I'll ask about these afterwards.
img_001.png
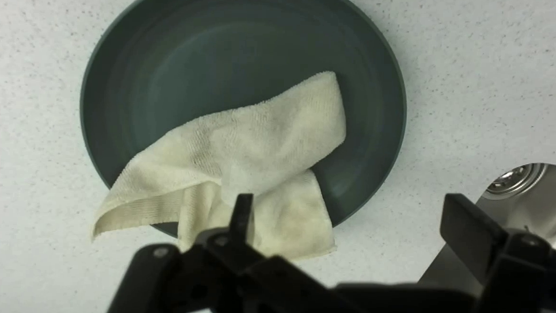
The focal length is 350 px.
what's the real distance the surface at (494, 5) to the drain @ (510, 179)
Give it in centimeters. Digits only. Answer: 19.8
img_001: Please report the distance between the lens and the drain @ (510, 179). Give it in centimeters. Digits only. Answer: 37.9
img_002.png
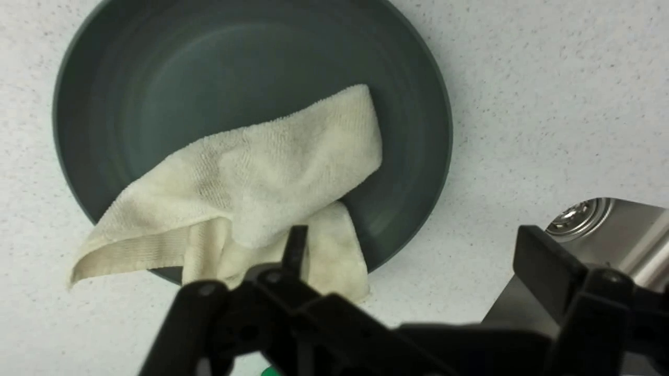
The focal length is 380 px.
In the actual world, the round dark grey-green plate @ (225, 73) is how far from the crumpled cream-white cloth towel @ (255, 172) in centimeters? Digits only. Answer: 6.8
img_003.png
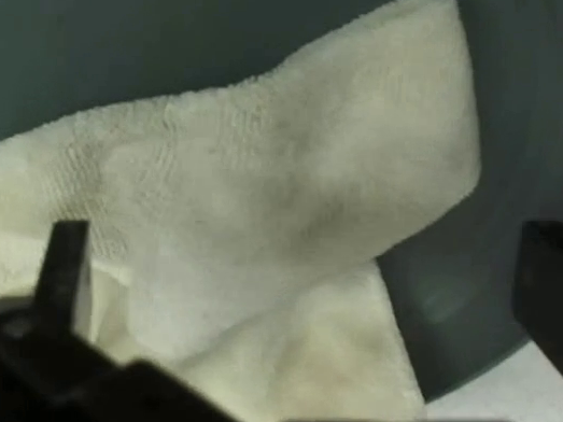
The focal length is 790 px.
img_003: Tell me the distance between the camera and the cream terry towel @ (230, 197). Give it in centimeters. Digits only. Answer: 23.6
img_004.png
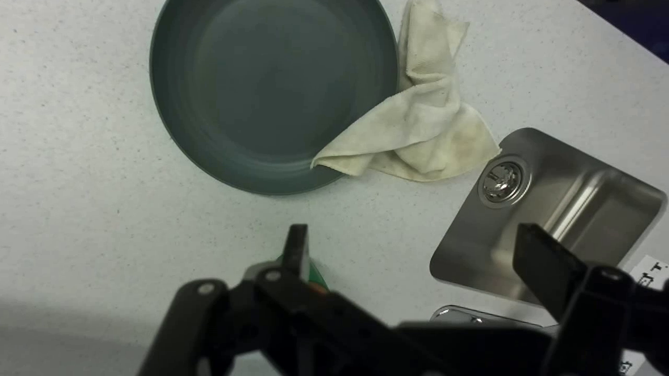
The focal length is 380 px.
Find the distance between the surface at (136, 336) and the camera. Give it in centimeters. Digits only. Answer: 52.0
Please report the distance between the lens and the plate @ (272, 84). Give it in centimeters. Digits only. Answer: 41.6
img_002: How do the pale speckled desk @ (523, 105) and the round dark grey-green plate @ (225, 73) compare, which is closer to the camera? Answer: round dark grey-green plate
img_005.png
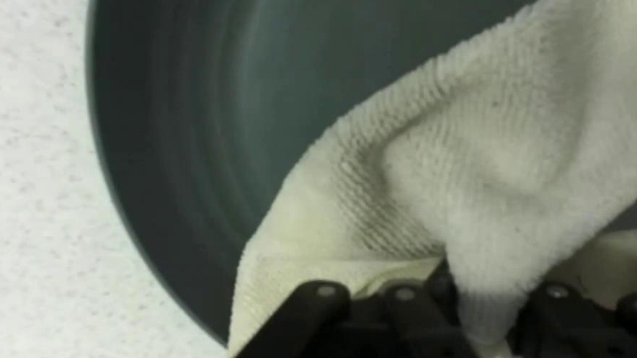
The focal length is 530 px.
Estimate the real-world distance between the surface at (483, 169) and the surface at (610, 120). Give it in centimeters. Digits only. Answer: 3.2
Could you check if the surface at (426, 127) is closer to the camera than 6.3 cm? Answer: No.
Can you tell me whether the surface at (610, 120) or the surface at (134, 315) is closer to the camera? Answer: surface at (610, 120)
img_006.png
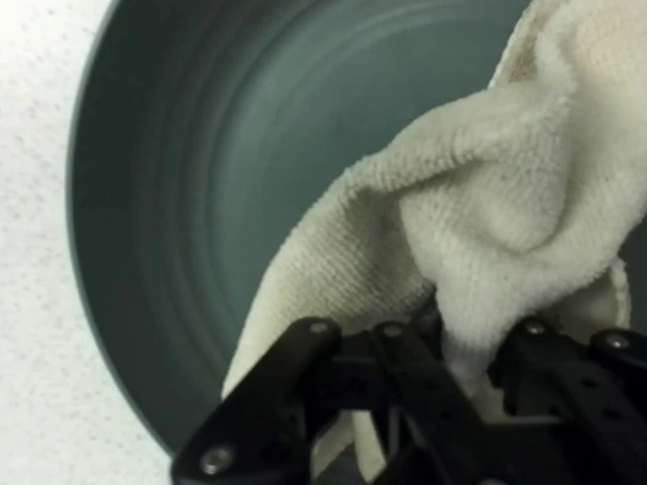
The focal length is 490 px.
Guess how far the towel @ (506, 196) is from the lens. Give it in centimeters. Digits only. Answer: 11.7
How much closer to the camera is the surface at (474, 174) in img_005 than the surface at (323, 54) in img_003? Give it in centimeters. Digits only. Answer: 10.2
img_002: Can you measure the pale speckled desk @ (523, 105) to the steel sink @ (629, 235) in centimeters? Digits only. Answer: 21.4
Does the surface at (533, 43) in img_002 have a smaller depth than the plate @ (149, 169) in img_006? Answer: No.
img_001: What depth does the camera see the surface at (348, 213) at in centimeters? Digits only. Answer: 33.7
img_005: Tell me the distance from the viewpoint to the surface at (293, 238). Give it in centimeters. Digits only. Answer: 14.5
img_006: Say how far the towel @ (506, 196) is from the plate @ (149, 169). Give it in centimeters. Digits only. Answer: 12.1
